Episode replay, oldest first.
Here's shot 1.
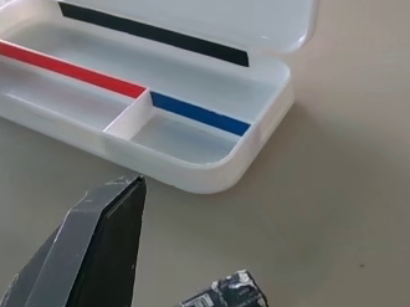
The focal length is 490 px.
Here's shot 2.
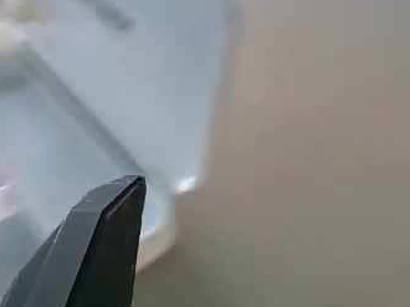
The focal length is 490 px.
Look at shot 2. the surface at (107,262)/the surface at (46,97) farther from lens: The surface at (46,97)
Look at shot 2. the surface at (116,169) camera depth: 23.3 centimeters
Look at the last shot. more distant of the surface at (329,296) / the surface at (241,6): The surface at (241,6)
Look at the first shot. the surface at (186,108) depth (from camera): 25.3 centimeters
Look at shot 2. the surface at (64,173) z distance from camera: 23.3 centimeters
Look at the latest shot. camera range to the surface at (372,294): 18.4 centimeters
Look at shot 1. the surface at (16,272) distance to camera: 20.0 centimeters
